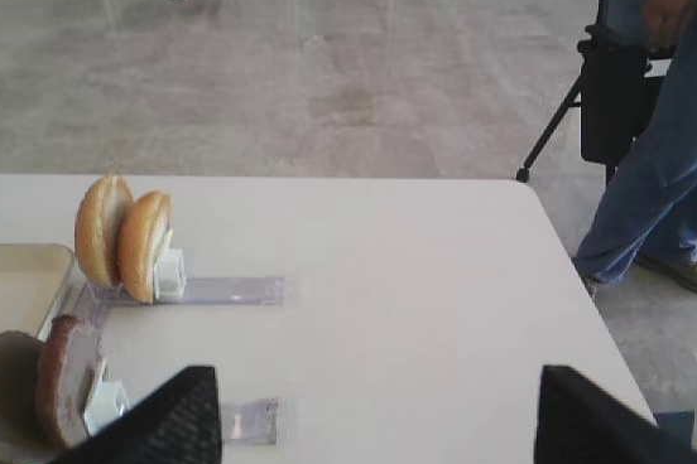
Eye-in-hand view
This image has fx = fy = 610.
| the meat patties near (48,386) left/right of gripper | left |
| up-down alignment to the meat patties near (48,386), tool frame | 123 millimeters down |
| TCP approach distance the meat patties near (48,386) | 208 millimeters |
